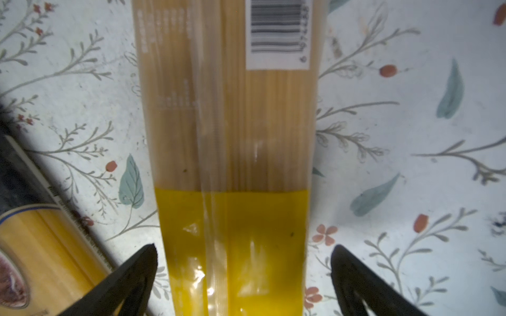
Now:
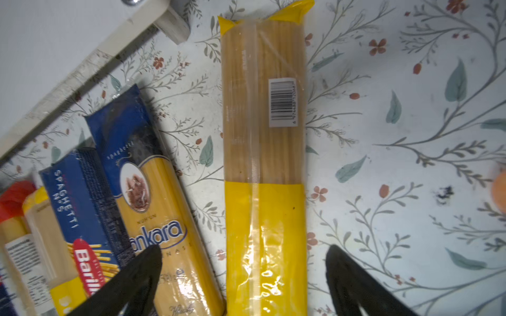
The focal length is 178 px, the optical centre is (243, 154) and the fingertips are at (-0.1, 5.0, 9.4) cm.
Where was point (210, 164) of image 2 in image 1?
[140, 203]
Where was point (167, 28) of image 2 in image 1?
out of view
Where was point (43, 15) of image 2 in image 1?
out of view
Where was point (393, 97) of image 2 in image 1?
[453, 72]
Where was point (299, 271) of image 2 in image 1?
out of view
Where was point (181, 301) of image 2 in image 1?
out of view
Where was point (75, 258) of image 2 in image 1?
out of view
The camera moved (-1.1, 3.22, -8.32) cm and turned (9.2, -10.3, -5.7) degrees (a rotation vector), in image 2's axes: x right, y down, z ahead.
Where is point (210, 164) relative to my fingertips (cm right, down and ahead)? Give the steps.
In image 1: (140, 203)
Lens distortion: small
Without the rotation = (140, 203) rotated by (-9.2, 10.3, 5.7) degrees = (170, 221)
Shift in y = 221 - 164 = 57 px
Pixels from centre = 221 - 154 = 67 px
Depth = (focal length · move down - pixels from centre · move ahead) / shift = (178 · 3.22 - 67 · (-8.32)) / 57 = (573.16 - (-557.44)) / 57 = 1130.6 / 57 = 19.8 cm
Right of the camera = (x - centre x) · depth / focal length = (210 - 243) · 19.8 / 178 = -3.7 cm
Down from the camera = (y - centre y) · depth / focal length = (164 - 154) · 19.8 / 178 = 1.1 cm
Offset = (right, down, depth) - fingertips = (-3.7, 1.1, 19.8) - (-0.1, 5.0, 9.4) = (-3.6, -3.9, 10.4) cm
Between the fingers? no
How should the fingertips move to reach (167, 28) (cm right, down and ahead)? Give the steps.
In image 1: out of view, so can't triangulate
Depth by eye ≈ 17.8 cm
Right of the camera ≈ -7.6 cm
Down from the camera ≈ -11.8 cm
Offset = (right, down, depth) - fingertips = (-7.6, -11.8, 17.8) - (-0.1, 5.0, 9.4) = (-7.5, -16.8, 8.4) cm
Between the fingers? no
